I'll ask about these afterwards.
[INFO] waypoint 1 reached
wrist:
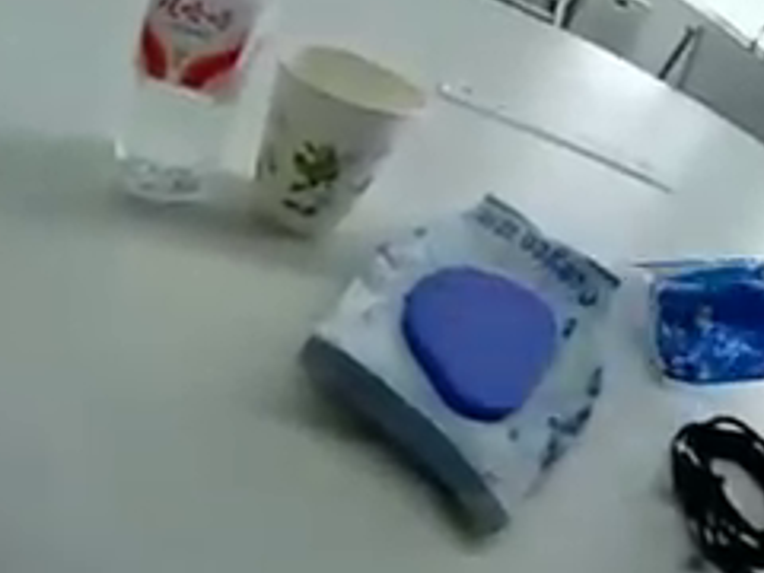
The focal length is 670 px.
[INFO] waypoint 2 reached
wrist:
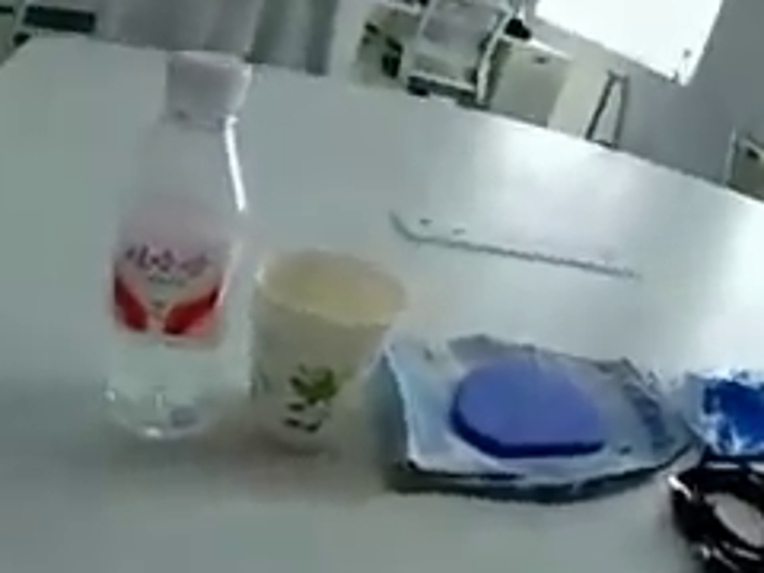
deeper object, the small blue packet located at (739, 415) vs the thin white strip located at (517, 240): The thin white strip.
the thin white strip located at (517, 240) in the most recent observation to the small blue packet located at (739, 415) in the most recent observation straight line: 29.0 cm.
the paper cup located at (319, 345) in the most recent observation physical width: 5.7 cm.
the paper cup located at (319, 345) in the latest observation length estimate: 9.4 cm.
